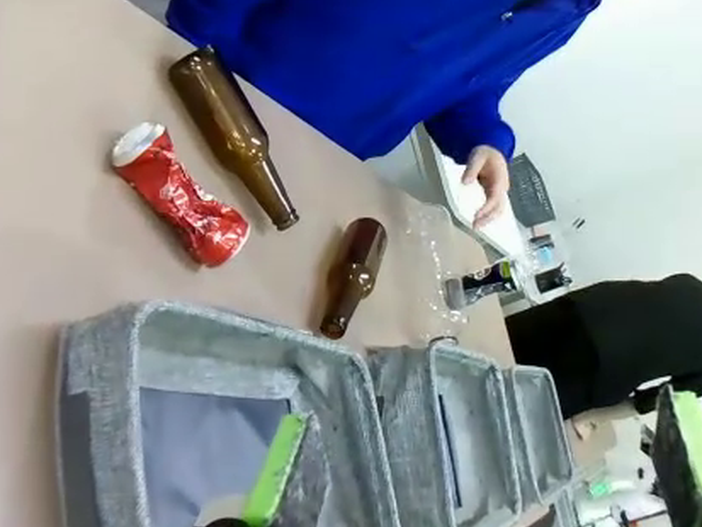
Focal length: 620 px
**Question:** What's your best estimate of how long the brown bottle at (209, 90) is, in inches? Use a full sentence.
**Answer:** Taking its longest dimension, the brown bottle at (209, 90) measures about 8 inches.

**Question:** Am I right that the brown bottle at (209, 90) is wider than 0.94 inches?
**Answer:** Yes

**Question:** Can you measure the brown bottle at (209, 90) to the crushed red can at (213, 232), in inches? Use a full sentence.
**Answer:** The brown bottle at (209, 90) and the crushed red can at (213, 232) sit about 6 inches from each other.

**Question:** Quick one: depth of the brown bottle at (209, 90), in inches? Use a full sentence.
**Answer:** Looking through the camera, the brown bottle at (209, 90) is about 21 inches away.

